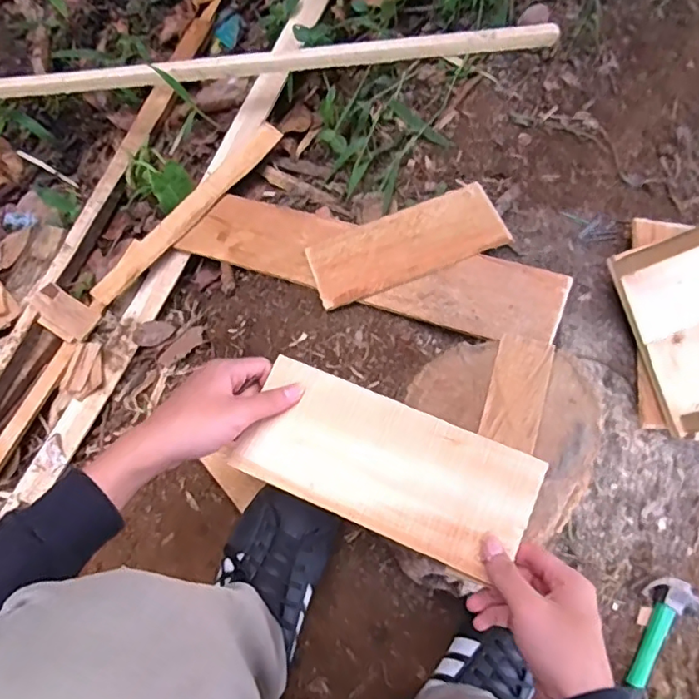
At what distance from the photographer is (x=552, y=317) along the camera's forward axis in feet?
2.081

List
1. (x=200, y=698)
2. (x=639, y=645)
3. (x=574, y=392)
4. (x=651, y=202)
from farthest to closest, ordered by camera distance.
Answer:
(x=651, y=202) > (x=639, y=645) > (x=574, y=392) > (x=200, y=698)

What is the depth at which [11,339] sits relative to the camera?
835 millimetres

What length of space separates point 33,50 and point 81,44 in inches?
3.42

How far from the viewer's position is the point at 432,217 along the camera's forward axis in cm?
73.2

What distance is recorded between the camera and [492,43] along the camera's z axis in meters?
0.777

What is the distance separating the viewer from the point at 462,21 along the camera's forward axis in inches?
31.87

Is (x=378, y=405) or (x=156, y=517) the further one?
(x=156, y=517)

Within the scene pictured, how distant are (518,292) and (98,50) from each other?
0.914 metres

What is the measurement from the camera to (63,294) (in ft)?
2.745

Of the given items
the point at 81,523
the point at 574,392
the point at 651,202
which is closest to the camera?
the point at 81,523

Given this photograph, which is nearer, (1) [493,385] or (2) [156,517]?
(1) [493,385]

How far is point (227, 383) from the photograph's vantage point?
47.1 cm

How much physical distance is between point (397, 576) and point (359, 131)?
60.0 centimetres

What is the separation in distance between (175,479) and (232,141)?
0.528 meters

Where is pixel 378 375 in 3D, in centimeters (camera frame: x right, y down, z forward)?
(3.4, 3.1, 67.8)

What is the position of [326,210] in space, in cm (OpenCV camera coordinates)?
(-3.2, -19.4, 79.7)

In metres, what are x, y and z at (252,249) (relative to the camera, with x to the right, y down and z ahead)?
(-0.135, -0.139, 0.794)

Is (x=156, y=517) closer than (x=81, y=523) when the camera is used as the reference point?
No

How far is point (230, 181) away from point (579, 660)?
0.742 metres

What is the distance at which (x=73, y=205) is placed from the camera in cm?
91.7

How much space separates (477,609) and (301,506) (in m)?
0.200

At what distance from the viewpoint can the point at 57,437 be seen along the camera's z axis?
78.9cm
